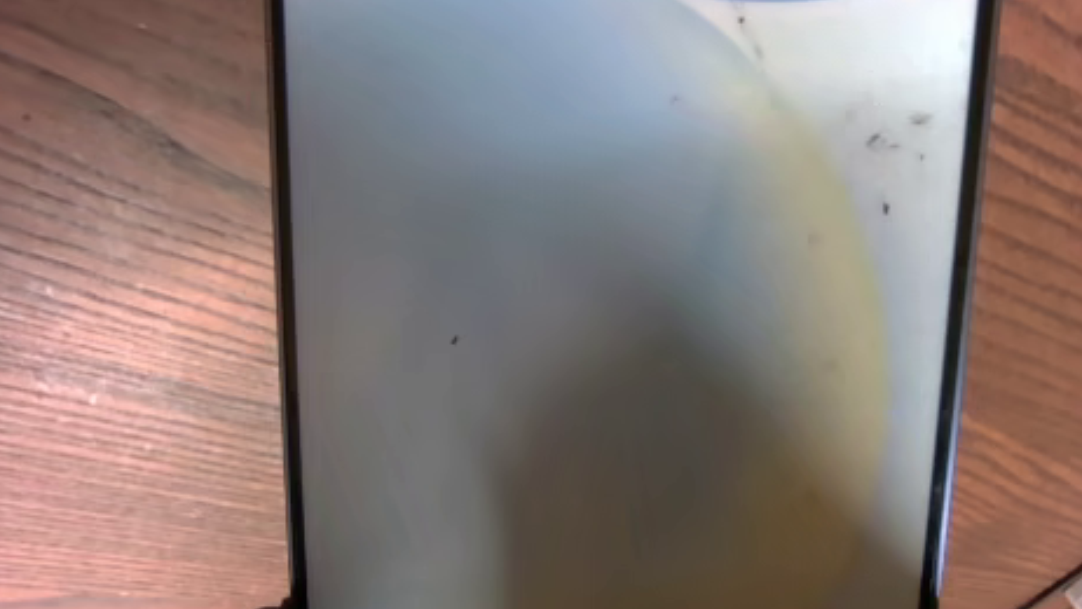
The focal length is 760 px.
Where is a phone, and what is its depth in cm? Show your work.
Location: (628, 158)
Edges: (284, 380), (959, 380)
Apparent size = 959 - 284 = 675 px
Actual size ≈ 7.1 cm
Depth = focal length * actual size / apparent size = 760 * 7.1 / 675 = 8.0 cm
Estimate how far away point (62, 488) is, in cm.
20.6
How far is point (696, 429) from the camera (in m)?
0.081
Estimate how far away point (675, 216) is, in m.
0.076
